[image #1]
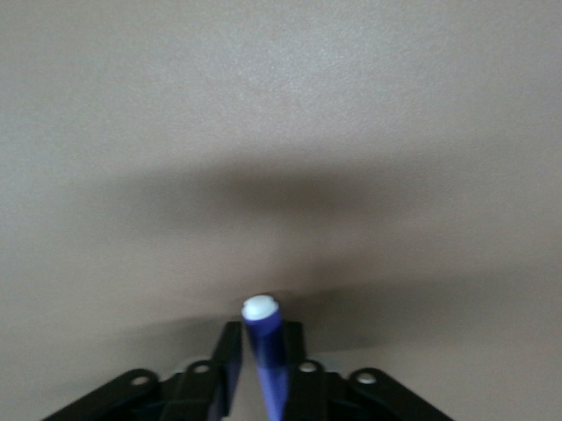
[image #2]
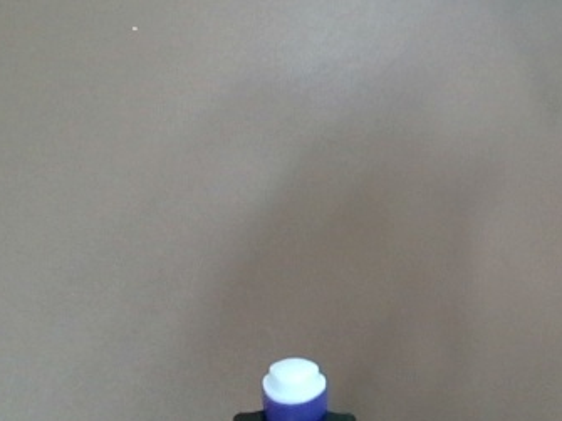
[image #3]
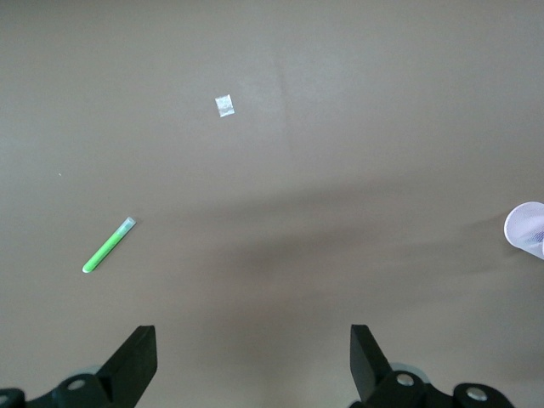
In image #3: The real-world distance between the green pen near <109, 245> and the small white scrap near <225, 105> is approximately 310 mm.
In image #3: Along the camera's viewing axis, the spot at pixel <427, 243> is 559 mm out.
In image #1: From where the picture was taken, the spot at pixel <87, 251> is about 150 mm away.
